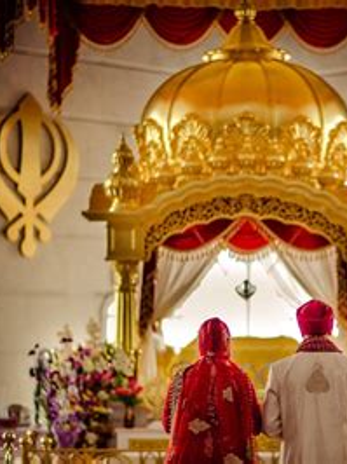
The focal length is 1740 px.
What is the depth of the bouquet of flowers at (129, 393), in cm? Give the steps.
Edge pixels: (128, 377), (128, 406)
Real size ≈ 21.6 cm
Size in the image = 406 − 377 = 29 px
Distance = focal length × real size / size in the image = 1740 × 21.6 / 29 = 1296.0 cm
